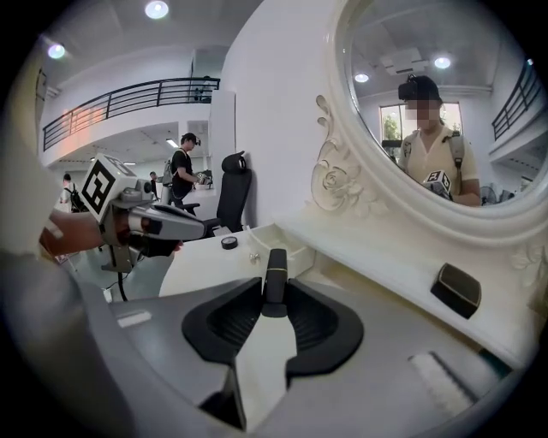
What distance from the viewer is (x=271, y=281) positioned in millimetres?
105

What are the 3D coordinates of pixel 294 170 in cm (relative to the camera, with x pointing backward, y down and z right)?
(-49.5, -18.0, 6.8)

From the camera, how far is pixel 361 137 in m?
0.201

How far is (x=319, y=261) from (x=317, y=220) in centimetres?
10.9

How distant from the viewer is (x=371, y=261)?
159mm

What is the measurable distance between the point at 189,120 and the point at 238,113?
2.423 meters

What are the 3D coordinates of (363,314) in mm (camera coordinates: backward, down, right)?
(-158, 163, 142)

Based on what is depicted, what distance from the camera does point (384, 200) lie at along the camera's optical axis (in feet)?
0.659

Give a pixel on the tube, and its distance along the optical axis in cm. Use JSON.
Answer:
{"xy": [274, 266], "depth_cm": 11.4}

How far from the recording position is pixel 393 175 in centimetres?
16.9

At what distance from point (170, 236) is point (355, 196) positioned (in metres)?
0.342

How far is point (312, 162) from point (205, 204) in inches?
48.26

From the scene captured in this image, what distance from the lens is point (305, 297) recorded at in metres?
0.079

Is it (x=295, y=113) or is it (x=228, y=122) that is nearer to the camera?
(x=295, y=113)

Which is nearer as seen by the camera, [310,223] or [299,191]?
[310,223]

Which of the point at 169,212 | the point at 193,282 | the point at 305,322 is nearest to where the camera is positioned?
the point at 305,322

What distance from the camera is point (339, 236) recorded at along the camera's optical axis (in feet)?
0.783

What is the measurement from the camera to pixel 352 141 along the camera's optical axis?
0.729 feet

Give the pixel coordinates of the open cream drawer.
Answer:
[287,247]
